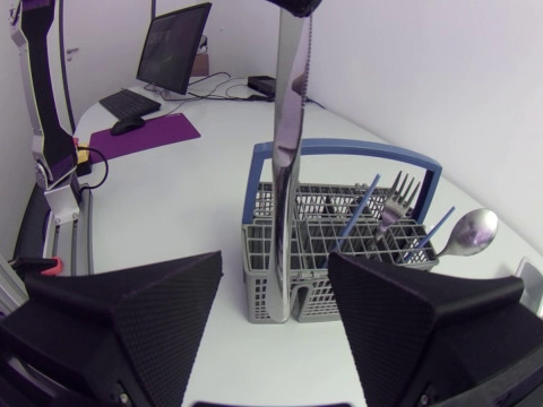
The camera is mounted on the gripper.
* **foreground pick, pixel (151, 16) vs the spoon at (472, 232):** the spoon at (472, 232)
* **pixel (178, 347) camera range:** 0.070m
* **pixel (364, 15) to pixel (178, 347) straight line:** 1.008m
* **pixel (327, 164) z-depth:** 0.643m
* **pixel (92, 260) depth estimate:** 0.338m
